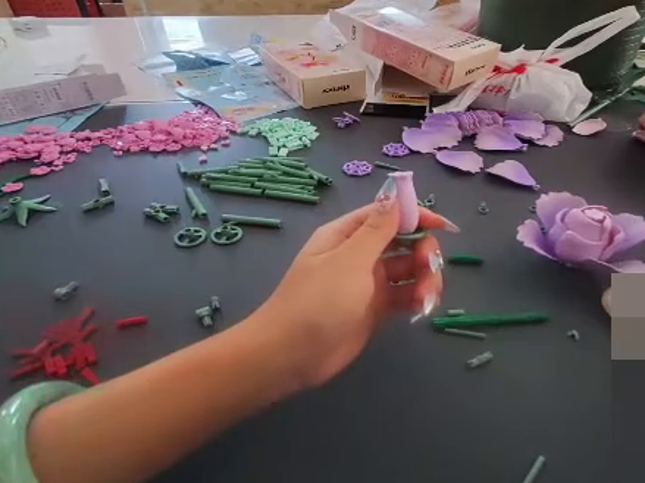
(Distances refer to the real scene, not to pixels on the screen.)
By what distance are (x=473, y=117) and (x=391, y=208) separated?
0.306m

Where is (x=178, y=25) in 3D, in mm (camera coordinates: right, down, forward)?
(-2450, -4655, 6891)

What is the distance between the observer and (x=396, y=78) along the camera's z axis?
1.905 feet

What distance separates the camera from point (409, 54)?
48.0 cm

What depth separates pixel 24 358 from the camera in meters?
0.311

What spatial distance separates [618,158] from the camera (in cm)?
44.7

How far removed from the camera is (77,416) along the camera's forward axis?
8.51 inches

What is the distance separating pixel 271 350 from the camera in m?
0.227

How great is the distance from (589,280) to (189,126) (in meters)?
0.436

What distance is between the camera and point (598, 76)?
56.8 cm

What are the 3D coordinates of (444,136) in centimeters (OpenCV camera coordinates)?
(12.9, -14.4, 46.8)

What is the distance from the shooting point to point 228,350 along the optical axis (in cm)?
22.4

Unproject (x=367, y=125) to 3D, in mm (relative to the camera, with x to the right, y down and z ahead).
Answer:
(52, -176, 515)

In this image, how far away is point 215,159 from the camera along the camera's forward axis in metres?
0.473
